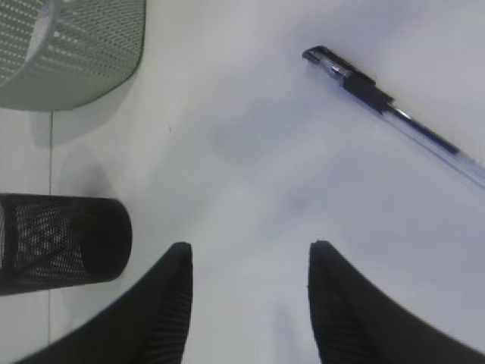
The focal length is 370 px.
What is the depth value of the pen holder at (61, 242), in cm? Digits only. 29.6
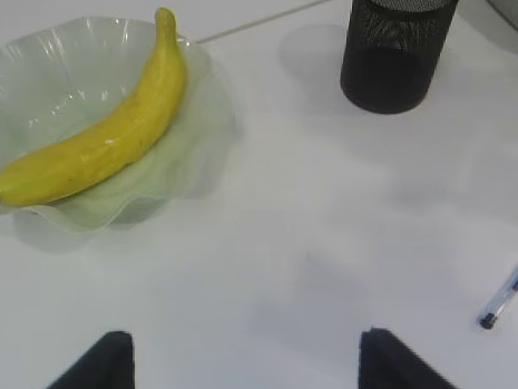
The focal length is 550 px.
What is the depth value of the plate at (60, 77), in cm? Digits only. 48.5
